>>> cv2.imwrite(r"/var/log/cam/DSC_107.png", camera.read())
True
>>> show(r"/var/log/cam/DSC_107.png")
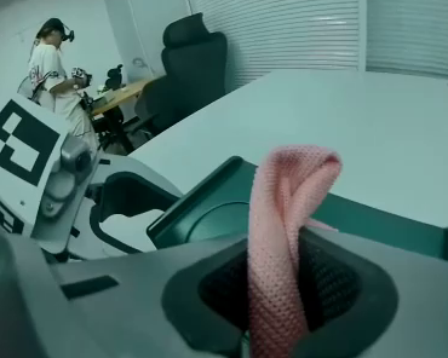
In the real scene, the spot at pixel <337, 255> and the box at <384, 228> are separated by 91 millimetres, point to point.
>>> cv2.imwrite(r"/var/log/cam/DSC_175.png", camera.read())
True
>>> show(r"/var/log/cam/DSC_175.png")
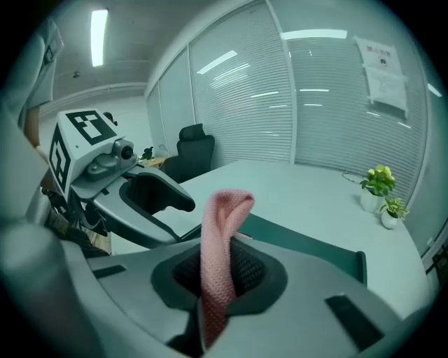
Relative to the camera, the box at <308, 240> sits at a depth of 117 millimetres.
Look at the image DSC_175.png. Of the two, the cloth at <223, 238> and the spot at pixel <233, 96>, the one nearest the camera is the cloth at <223, 238>.
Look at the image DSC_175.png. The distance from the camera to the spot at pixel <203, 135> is 1053 millimetres.
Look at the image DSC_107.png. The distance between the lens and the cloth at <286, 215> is 94 millimetres.
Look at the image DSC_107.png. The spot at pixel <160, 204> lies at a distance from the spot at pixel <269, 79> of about 691 millimetres.
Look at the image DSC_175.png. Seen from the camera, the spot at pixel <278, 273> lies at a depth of 40 millimetres.
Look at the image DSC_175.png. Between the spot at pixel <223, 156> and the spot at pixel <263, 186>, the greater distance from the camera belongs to the spot at pixel <223, 156>.
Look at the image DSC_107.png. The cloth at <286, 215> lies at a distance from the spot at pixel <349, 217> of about 81 millimetres.
